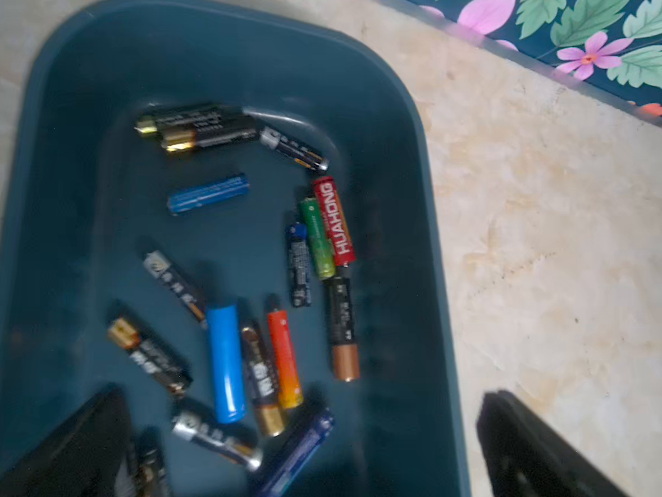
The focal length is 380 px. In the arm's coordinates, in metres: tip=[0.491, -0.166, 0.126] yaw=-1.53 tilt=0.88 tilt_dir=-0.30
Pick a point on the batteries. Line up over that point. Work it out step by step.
Batteries: pixel (226, 361)
Where the gripper would land: (241, 375)
Error right in the image ≈ -0.008 m
Error up in the image ≈ 0.006 m
Image right, in the arm's axes = (cos(yaw), sin(yaw)) = (cos(-1.53), sin(-1.53)) = (0.041, -0.999)
Image up, in the arm's axes = (-sin(yaw), cos(yaw)) = (0.999, 0.041)
Move = error right × image right + error up × image up = -0.008 × (0.041, -0.999) + 0.006 × (0.999, 0.041) = (0.006, 0.008) m
New position = tip + move = (0.491, -0.166) + (0.006, 0.008) = (0.497, -0.158) m
Distance to move = √(0.006² + 0.008²) = 0.010 m
Already lined up (within 0.02 m)? 0.010 < 0.02, so yes
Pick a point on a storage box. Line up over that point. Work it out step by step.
Storage box: pixel (51, 161)
Where the gripper would land: (241, 375)
Error right in the image ≈ -0.085 m
Error up in the image ≈ 0.078 m
Image right, in the arm's axes = (cos(yaw), sin(yaw)) = (cos(-1.53), sin(-1.53)) = (0.041, -0.999)
Image up, in the arm's axes = (-sin(yaw), cos(yaw)) = (0.999, 0.041)
Move = error right × image right + error up × image up = -0.085 × (0.041, -0.999) + 0.078 × (0.999, 0.041) = (0.074, 0.088) m
New position = tip + move = (0.491, -0.166) + (0.074, 0.088) = (0.565, -0.078) m
Distance to move = √(0.074² + 0.088²) = 0.115 m
Already lined up (within 0.02 m)? 0.115 ≥ 0.02, so no
